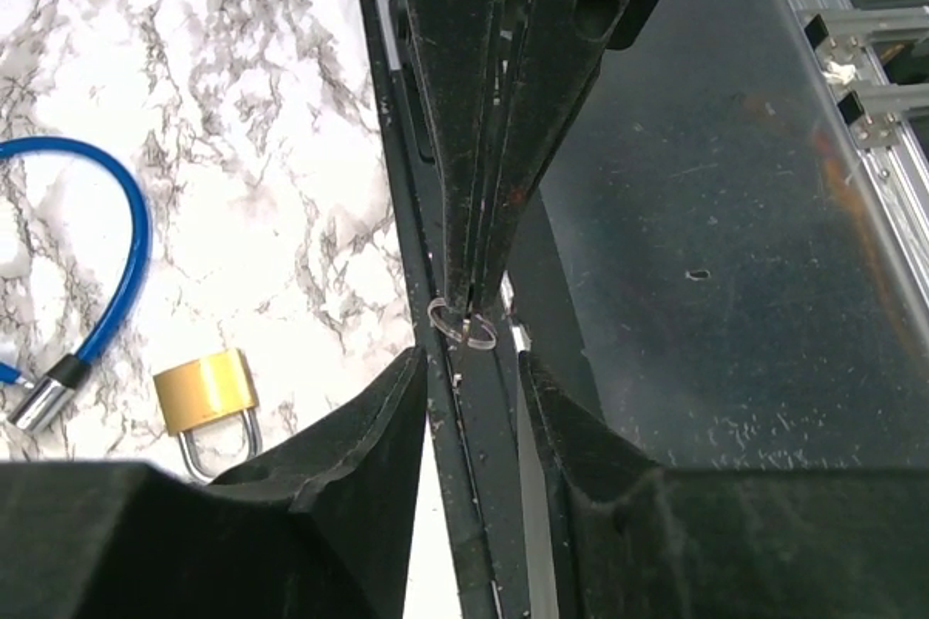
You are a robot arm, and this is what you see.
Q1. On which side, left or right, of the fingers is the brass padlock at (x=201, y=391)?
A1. Looks like left.

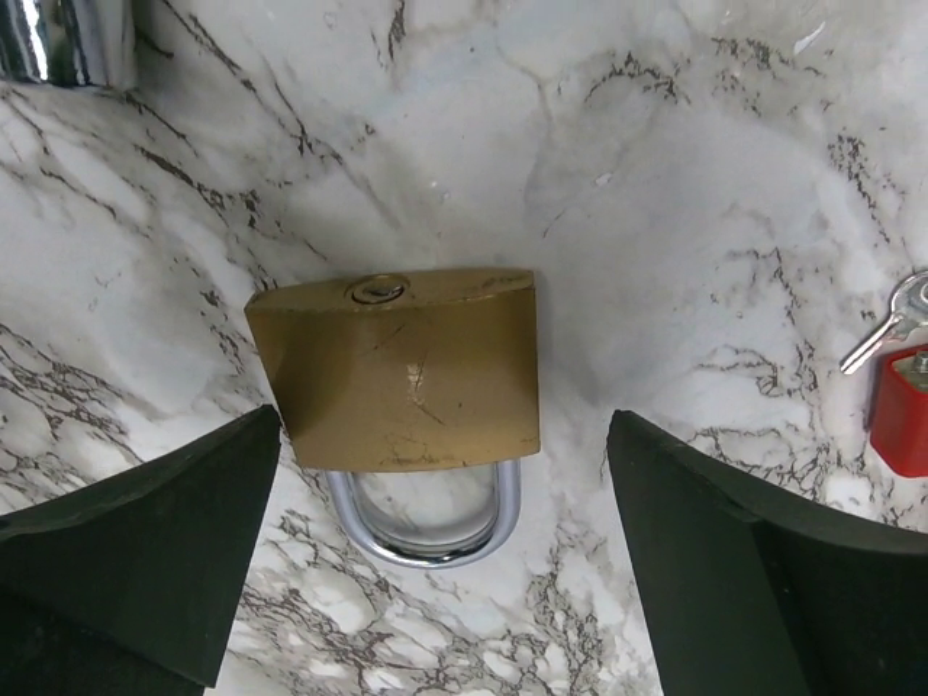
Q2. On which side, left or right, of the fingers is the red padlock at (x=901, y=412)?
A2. Looks like right.

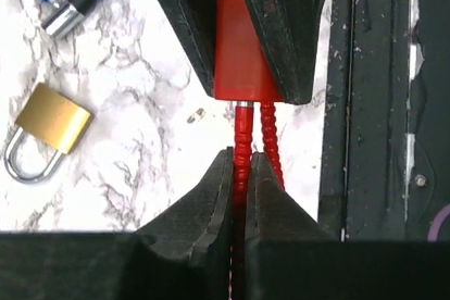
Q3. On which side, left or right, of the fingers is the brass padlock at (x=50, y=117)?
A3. Looks like left.

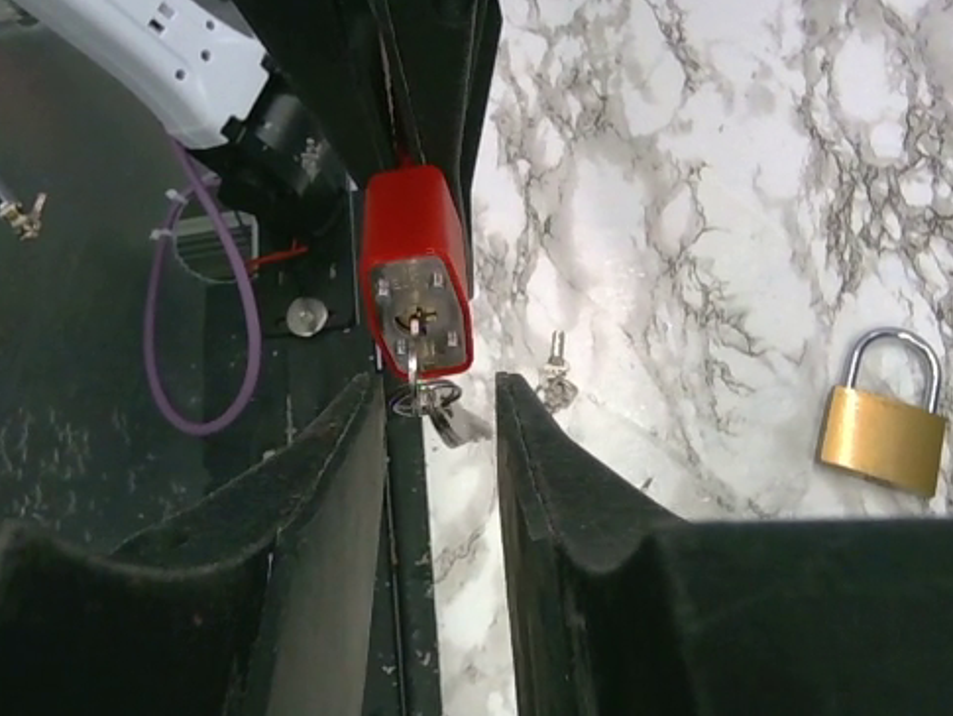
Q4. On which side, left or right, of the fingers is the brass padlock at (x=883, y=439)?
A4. Looks like right.

